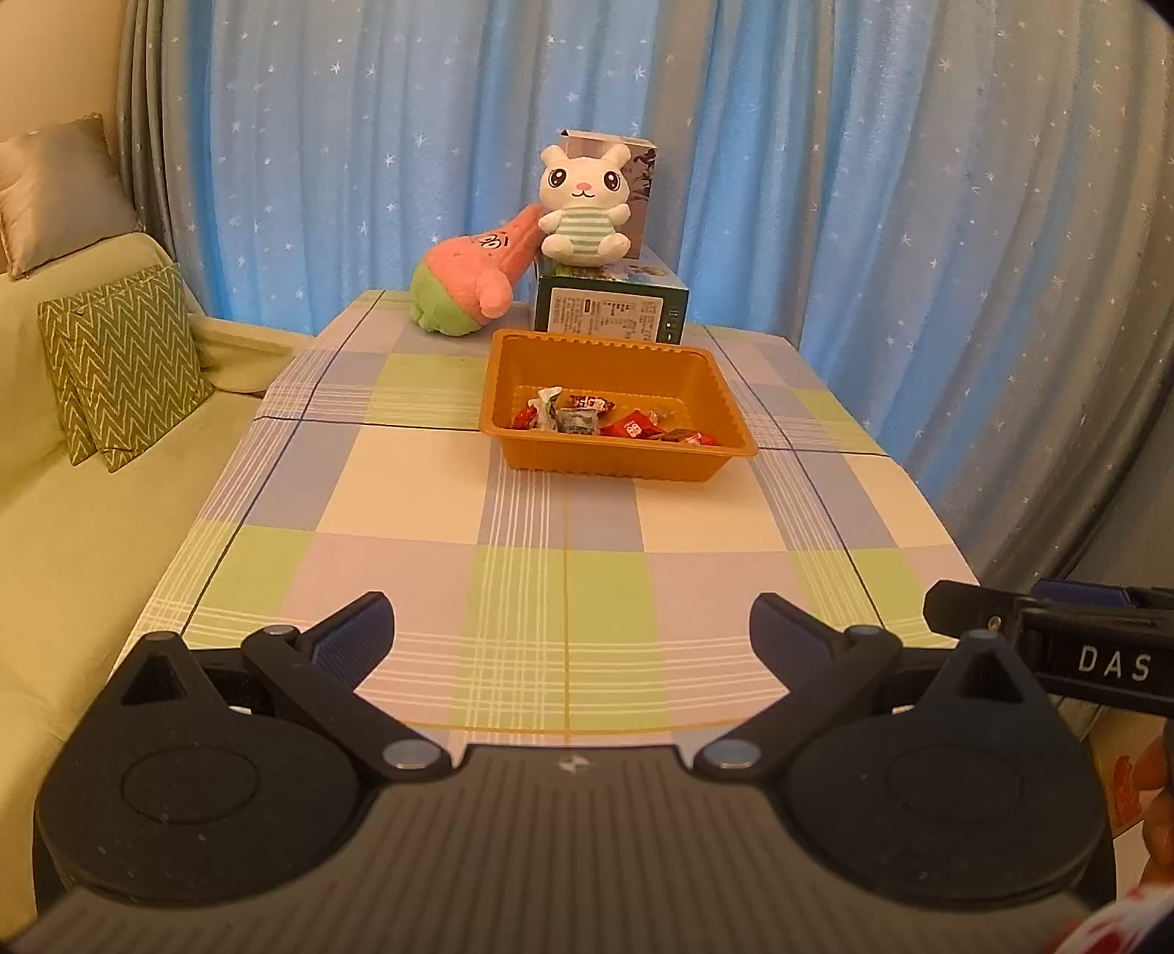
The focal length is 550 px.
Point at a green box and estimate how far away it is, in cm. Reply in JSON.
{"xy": [633, 299], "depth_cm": 71.2}
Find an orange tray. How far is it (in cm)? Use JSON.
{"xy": [637, 376], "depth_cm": 68.4}
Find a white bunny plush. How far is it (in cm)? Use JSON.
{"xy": [585, 194], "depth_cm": 66.9}
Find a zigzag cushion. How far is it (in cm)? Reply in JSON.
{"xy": [132, 359], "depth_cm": 91.3}
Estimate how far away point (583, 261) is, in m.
0.703
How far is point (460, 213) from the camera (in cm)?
102.1
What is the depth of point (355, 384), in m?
0.649
